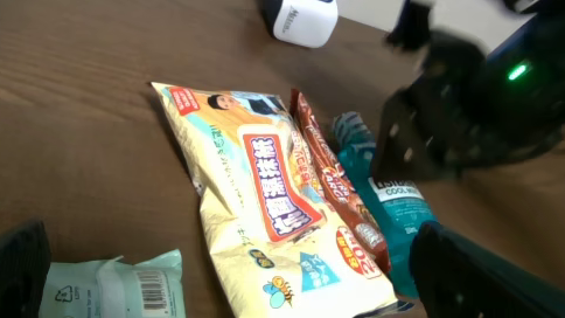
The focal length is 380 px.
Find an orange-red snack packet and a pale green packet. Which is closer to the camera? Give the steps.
Orange-red snack packet: at (340, 194), depth ≈ 30.8 cm
Pale green packet: at (106, 289), depth ≈ 19.3 cm
Depths: 19.3 < 30.8
Closer to the camera: pale green packet
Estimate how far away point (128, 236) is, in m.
0.24
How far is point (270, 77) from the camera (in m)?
0.45
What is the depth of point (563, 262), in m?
0.40
